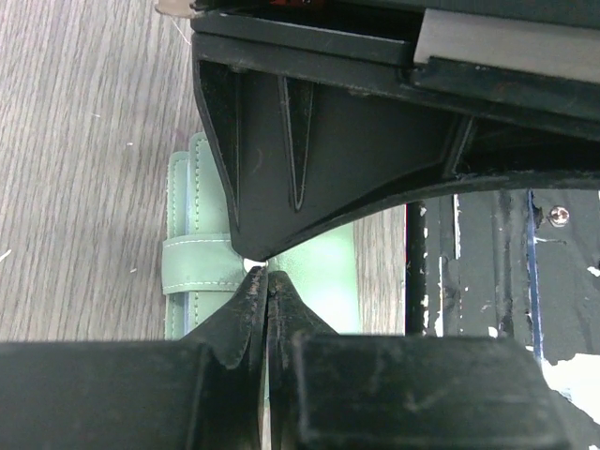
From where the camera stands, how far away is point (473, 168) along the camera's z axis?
0.084 meters

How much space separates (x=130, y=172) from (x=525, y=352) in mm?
170

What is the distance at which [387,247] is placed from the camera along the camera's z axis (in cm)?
19.7

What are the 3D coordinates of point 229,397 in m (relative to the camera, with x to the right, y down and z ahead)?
(-0.009, 0.021, 0.048)

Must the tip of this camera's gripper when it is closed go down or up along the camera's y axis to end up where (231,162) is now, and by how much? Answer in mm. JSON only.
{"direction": "up", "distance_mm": 37}

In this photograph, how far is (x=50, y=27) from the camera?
6.97 inches

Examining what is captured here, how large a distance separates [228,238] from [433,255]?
0.104 metres

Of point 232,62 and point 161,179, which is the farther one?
point 161,179

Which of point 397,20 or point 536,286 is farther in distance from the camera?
point 536,286

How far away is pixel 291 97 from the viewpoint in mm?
95

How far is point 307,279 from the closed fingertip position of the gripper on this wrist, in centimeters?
3.4

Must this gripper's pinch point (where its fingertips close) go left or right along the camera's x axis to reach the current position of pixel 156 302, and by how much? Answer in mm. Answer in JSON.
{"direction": "left", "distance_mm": 47}

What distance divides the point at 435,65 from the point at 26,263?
165 mm

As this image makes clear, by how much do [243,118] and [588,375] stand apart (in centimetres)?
21.1

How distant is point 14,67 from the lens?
170 millimetres

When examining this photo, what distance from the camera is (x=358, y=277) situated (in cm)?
19.1

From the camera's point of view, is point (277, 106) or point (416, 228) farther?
point (416, 228)

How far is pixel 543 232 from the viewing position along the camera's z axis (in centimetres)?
21.7

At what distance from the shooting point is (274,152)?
111mm

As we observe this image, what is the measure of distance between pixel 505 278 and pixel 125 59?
0.700 ft

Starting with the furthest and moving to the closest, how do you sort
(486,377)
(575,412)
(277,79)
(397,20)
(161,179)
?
(575,412)
(161,179)
(277,79)
(397,20)
(486,377)

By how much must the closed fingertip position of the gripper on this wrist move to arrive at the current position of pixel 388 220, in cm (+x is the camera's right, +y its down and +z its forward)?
(5.5, -2.1, 5.2)

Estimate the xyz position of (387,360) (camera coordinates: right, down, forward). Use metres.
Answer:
(0.007, 0.011, 0.033)

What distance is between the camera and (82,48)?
0.179m

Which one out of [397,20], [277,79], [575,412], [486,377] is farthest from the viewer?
[575,412]

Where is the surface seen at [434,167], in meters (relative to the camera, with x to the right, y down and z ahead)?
(0.029, -0.012, 0.089)

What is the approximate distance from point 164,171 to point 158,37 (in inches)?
2.66
